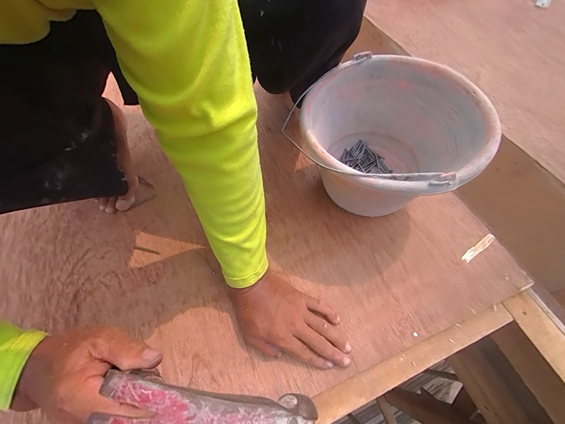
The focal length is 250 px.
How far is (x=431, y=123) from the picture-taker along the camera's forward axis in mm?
403

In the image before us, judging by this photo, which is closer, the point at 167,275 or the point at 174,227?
the point at 167,275

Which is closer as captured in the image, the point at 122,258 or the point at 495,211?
the point at 122,258

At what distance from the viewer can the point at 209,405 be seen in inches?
4.21

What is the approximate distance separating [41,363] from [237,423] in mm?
215

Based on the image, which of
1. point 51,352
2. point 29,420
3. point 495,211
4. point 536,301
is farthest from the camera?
point 495,211

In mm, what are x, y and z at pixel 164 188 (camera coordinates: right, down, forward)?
(-236, -46, 496)

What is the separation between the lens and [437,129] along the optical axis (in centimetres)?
39.8

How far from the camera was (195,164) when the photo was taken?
235mm

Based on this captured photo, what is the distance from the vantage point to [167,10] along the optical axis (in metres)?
0.140

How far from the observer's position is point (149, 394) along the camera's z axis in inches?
4.26

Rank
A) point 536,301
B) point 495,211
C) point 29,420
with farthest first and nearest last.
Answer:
point 495,211, point 536,301, point 29,420

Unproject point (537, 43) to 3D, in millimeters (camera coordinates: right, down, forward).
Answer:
(703, -466, 688)

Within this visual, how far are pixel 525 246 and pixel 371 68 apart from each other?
57.3 centimetres

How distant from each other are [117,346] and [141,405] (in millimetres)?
138

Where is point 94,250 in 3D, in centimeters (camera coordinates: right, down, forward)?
(-32.9, 6.8, 43.7)

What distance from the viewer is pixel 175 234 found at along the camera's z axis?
1.455ft

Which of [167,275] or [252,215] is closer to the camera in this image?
[252,215]

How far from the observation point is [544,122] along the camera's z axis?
1.821ft

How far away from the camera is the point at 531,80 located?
23.85 inches

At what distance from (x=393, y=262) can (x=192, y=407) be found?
0.364 metres

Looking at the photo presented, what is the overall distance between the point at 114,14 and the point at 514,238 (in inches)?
32.51

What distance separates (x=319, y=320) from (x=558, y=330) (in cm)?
34.4
